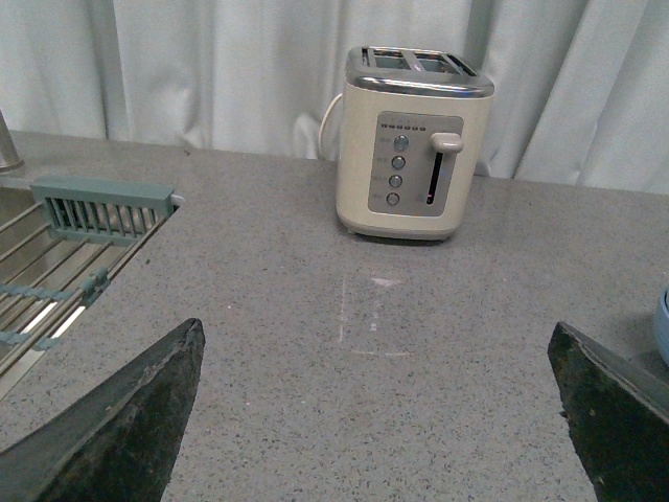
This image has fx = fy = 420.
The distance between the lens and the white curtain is 59 cm.
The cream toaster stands 19 cm high.
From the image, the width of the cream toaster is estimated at 14 cm.
